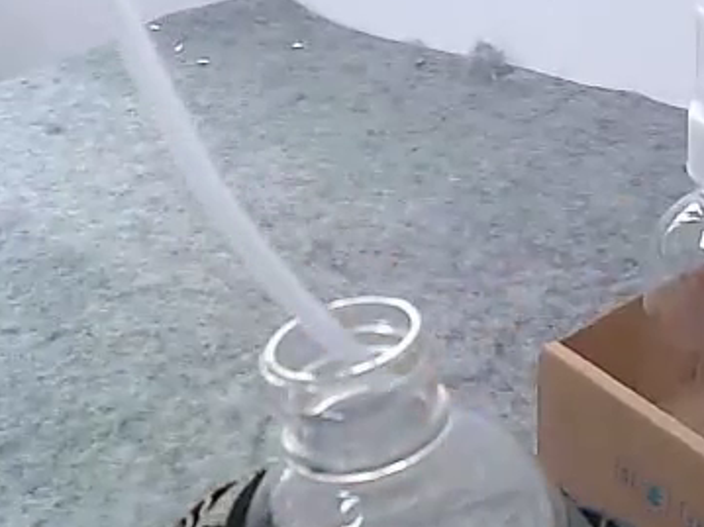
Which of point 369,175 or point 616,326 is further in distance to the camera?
point 369,175

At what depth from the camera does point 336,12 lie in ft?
2.254

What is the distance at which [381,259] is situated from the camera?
1.347 feet

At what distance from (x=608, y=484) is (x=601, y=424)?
0.070 feet

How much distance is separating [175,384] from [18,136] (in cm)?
28.4

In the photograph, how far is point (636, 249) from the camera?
40.1 centimetres

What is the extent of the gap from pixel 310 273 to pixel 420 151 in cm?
13.2

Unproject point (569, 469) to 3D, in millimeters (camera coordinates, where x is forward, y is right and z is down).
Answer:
(267, 68, 64)

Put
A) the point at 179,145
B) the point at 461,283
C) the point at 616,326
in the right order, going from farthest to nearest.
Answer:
the point at 179,145 → the point at 461,283 → the point at 616,326

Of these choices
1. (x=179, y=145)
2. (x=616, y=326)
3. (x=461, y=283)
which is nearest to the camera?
(x=616, y=326)

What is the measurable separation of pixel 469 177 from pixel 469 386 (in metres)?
0.176

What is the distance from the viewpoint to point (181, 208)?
0.469 meters

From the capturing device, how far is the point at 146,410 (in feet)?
1.105

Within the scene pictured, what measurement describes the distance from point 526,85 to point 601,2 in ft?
0.226

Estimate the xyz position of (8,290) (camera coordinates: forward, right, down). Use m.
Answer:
(0.422, -0.155, 0.013)

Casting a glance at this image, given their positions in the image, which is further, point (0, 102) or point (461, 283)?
point (0, 102)

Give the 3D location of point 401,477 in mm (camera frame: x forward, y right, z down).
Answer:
(106, 6, 26)

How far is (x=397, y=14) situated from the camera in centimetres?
64.3

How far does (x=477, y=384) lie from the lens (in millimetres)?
327

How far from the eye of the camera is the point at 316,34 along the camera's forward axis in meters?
0.681

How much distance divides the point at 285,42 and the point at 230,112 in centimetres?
12.1

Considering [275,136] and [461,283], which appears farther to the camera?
[275,136]

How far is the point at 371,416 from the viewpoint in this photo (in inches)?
4.09
